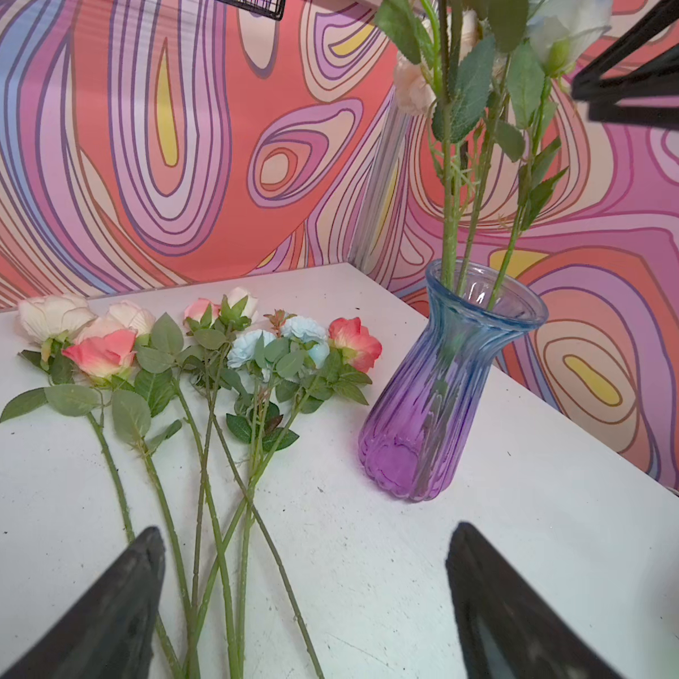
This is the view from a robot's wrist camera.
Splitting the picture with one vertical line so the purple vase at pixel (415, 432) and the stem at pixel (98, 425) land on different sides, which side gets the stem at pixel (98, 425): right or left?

left

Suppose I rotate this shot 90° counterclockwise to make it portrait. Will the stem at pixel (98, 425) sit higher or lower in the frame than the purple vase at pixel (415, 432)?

lower

